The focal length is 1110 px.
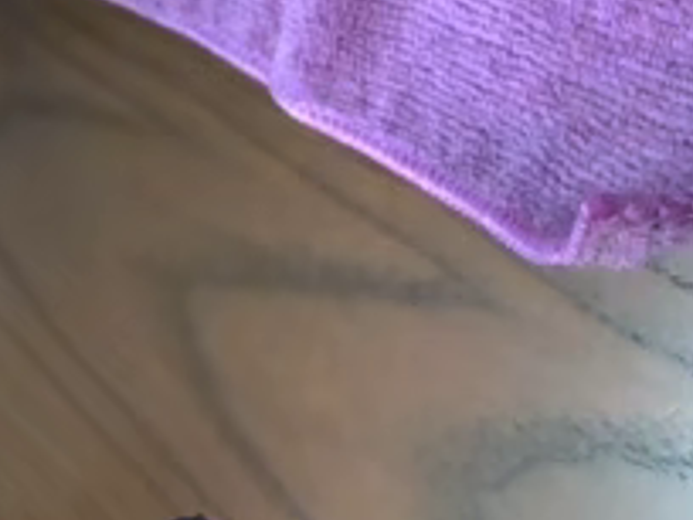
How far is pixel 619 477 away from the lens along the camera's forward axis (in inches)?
7.02

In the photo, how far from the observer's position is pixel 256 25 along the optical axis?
23.2 cm

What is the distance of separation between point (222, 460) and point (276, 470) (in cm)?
2.1

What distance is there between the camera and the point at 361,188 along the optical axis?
21.8 centimetres

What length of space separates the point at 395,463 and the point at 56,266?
0.134 metres

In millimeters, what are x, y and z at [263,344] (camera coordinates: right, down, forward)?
(-17, 18, 249)

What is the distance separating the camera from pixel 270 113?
9.29 inches

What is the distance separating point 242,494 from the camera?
26.3cm

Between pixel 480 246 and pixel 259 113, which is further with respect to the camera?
pixel 259 113

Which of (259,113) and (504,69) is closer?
(504,69)

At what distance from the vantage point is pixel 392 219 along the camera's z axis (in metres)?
0.212

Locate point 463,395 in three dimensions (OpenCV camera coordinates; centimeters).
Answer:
(2.2, 2.5, 20.4)

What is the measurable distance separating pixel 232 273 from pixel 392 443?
0.057 m

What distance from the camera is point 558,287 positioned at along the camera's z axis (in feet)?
0.600

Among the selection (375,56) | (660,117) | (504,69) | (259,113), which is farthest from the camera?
(259,113)

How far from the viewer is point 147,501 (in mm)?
296

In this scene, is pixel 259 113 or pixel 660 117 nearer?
pixel 660 117

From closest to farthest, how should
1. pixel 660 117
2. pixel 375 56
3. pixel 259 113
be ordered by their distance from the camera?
pixel 660 117 → pixel 375 56 → pixel 259 113

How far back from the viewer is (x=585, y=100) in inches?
6.71

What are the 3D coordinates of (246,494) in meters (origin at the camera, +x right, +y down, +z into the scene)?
(-0.021, 0.053, 0.262)

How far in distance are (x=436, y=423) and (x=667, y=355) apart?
5.6 centimetres

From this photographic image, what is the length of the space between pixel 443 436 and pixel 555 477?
0.088ft

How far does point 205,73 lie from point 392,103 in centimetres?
6.4
